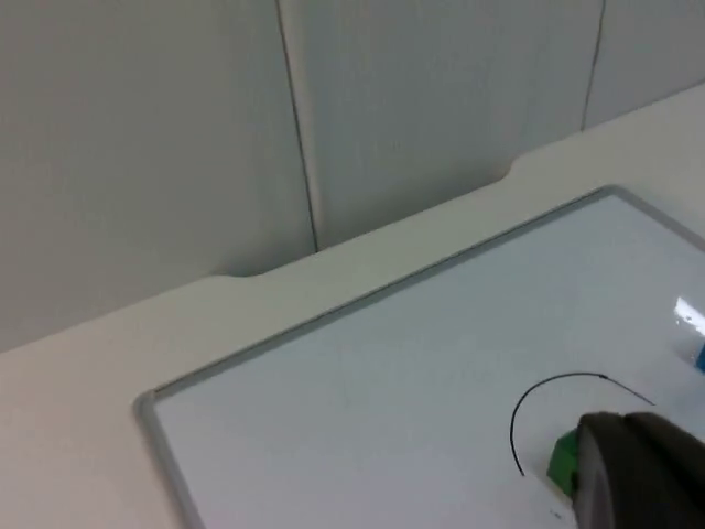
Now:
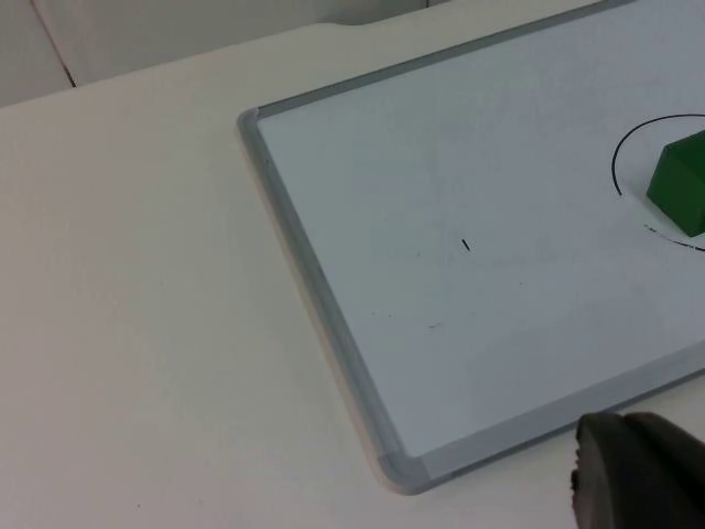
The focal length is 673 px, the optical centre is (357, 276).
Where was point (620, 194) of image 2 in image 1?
[522, 474]
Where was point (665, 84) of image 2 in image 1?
[547, 336]
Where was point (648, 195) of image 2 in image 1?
[549, 476]
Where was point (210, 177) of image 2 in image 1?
[105, 483]
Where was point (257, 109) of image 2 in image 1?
[153, 392]
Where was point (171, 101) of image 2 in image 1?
[60, 384]
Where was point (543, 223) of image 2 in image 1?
[454, 516]
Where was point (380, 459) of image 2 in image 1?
out of view
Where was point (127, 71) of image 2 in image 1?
[11, 346]
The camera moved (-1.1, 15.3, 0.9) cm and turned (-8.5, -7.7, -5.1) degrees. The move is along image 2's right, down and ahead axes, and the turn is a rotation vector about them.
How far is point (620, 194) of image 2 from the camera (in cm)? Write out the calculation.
In image 1: (522, 474)
Lens distortion: small
Without the rotation = (522, 474) rotated by (8.5, 7.7, 5.1) degrees = (600, 393)
Shift in y = 393 − 194 = 199 px
Pixels from centre = 393 − 276 = 117 px
Depth = (focal length × move down − pixels from centre × move ahead) / shift = (673 × 15.3 − 117 × 0.9) / 199 = (10296.9 − 105.3) / 199 = 10191.6 / 199 = 51.2 cm
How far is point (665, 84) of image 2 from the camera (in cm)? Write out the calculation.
In image 1: (547, 336)
Lens distortion: small
Without the rotation = (547, 336) rotated by (8.5, 7.7, 5.1) degrees = (646, 258)
Shift in y = 258 − 84 = 174 px
Pixels from centre = 258 − 276 = -18 px
Depth = (focal length × move down − pixels from centre × move ahead) / shift = (673 × 15.3 − (-18) × 0.9) / 174 = (10296.9 − (-16.2)) / 174 = 10313.1 / 174 = 59.3 cm
